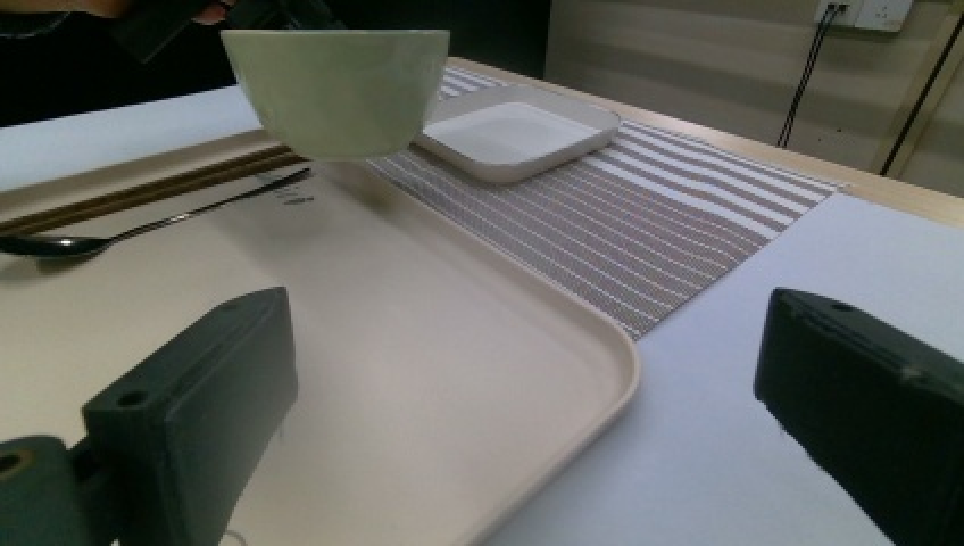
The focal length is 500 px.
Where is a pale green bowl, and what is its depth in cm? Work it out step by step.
Location: (339, 85)
Edge pixels: (246, 94), (435, 94)
Apparent size = 435 - 246 = 189 px
Real size ~ 9.9 cm
Depth = focal length * real size / apparent size = 500 * 9.9 / 189 = 26.2 cm
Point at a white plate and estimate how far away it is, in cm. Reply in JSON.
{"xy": [508, 130], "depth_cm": 43.0}
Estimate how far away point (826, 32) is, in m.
1.116
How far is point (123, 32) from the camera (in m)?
0.291
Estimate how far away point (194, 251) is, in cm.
28.9
